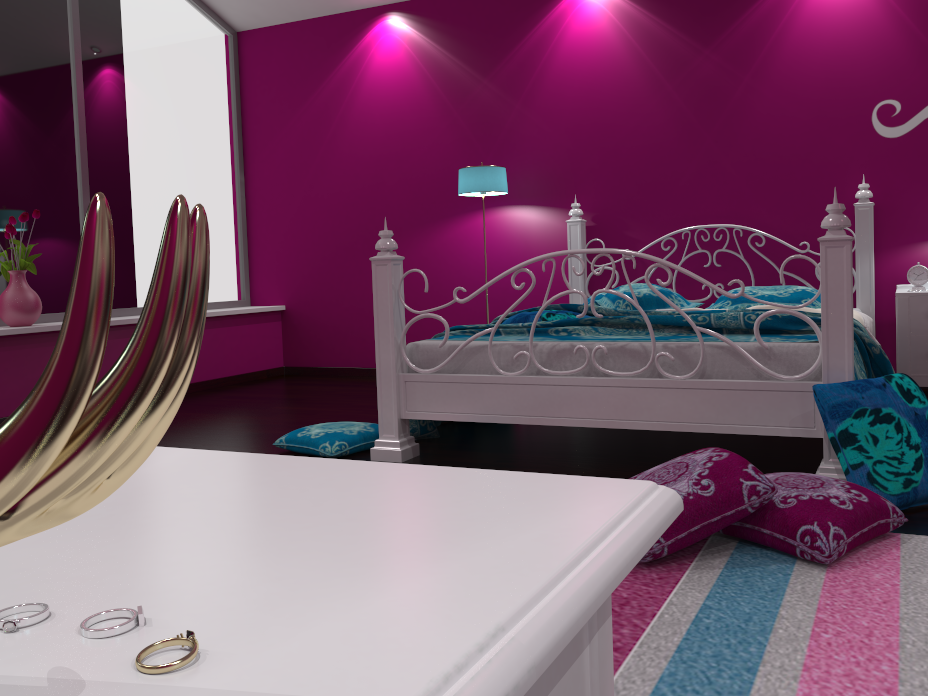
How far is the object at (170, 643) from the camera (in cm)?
29.6
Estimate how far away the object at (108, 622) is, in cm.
32.7
